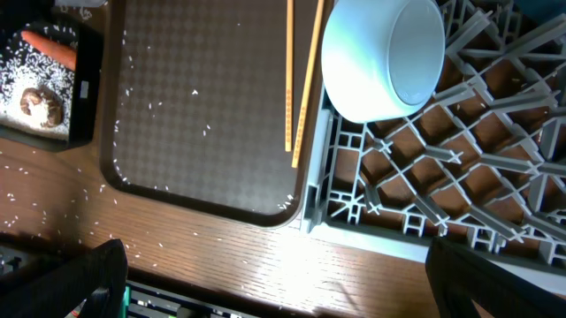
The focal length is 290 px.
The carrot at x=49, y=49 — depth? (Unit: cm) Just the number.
40.0

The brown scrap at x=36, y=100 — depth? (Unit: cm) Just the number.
40.9

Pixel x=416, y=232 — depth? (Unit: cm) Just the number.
31.0

